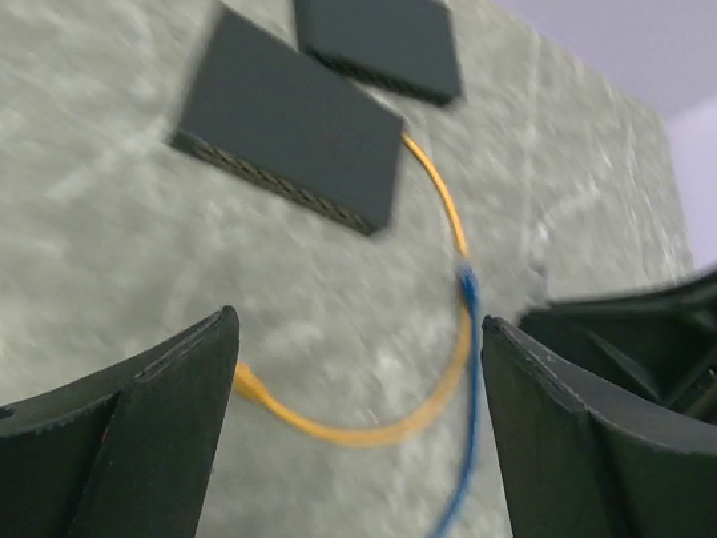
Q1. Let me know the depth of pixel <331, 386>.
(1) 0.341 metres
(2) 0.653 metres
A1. 1

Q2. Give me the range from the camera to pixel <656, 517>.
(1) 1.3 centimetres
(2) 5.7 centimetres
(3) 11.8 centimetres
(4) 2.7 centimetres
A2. 2

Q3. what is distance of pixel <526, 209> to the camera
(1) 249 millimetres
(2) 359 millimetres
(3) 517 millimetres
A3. 3

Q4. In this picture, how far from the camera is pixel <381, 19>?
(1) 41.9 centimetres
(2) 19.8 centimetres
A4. 1

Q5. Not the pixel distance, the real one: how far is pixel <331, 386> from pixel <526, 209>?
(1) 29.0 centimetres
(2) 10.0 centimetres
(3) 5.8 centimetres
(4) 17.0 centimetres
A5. 1

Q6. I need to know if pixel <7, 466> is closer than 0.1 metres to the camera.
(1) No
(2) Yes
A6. 2

